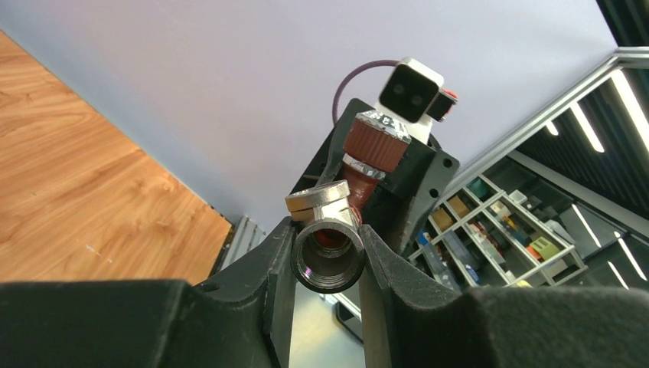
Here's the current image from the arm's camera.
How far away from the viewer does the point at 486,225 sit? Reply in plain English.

I'd say 472.5 centimetres.

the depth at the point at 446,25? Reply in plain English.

The camera is 70.1 centimetres from the point at 446,25.

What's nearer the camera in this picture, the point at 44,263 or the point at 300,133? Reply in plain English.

The point at 44,263, I think.

